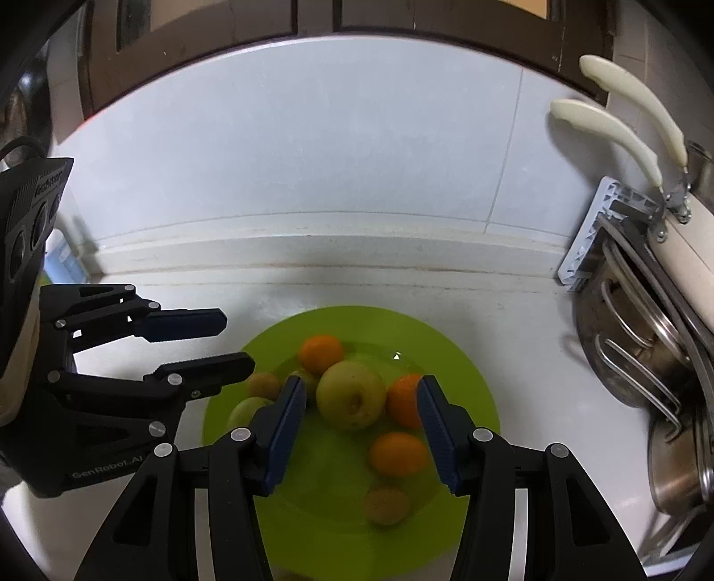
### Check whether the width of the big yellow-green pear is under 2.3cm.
nope

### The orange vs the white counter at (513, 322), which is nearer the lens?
the orange

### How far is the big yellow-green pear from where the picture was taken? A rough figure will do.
16cm

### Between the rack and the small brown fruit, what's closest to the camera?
the small brown fruit

